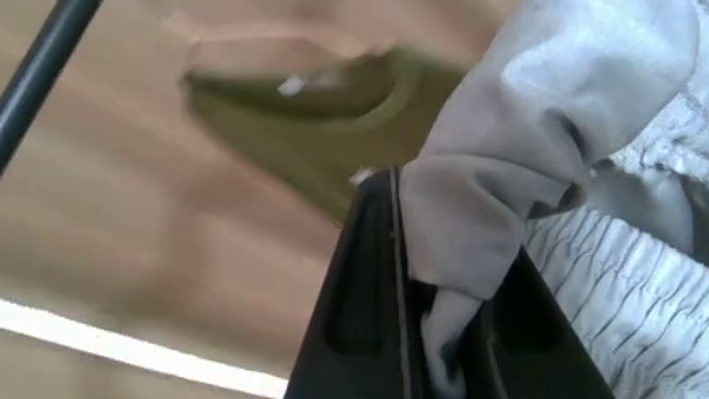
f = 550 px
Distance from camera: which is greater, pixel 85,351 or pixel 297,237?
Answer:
Pixel 297,237.
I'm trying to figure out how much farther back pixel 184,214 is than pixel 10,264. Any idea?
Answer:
About 110mm.
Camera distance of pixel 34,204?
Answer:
About 612mm.
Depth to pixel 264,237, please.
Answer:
About 782mm.
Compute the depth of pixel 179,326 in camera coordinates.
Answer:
About 711mm.
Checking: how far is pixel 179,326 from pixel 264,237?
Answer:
About 164mm.
